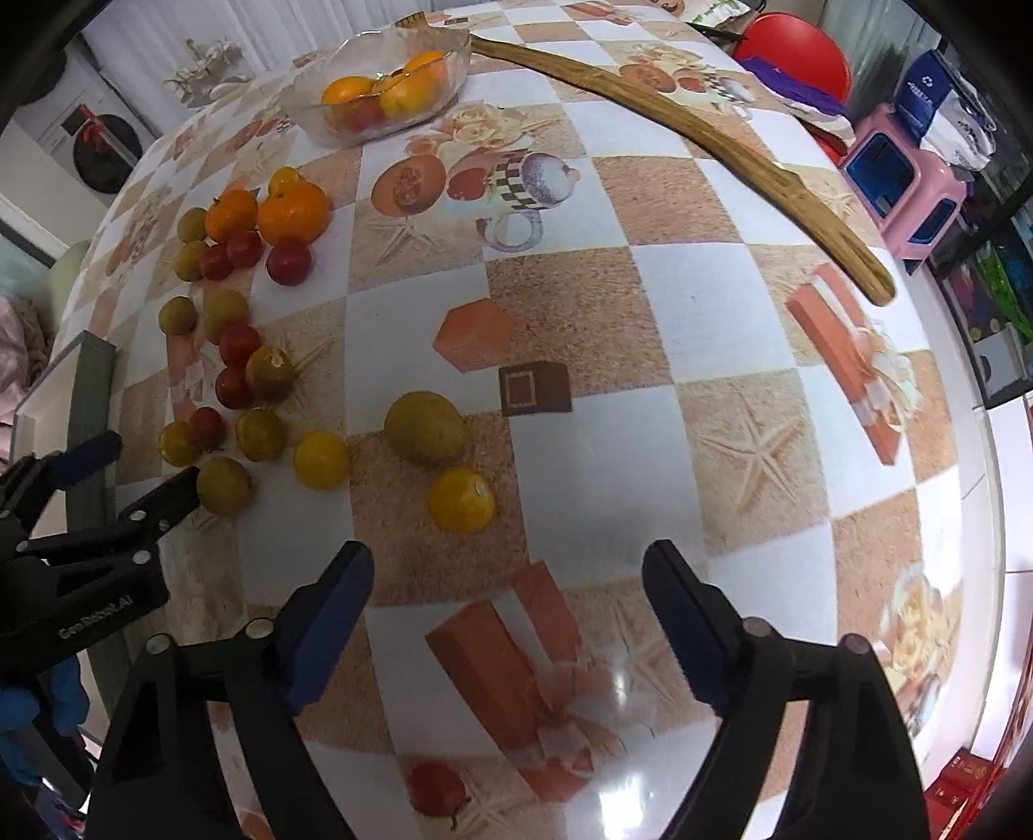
[request] Could you check if the small yellow fruit located at (460, 500) is to the left or right of the long wooden back scratcher located at (780, 185) in this image?
A. left
B. right
[reply] A
[request] Is the small yellow fruit located at (460, 500) too wide to grasp if the fingers open to 10 millimetres?
A. Yes
B. No
[reply] A
[request] With respect to the picture, does the small yellow fruit located at (460, 500) head down or up to reach the long wooden back scratcher located at (780, 185)?
A. up
B. down
[reply] A
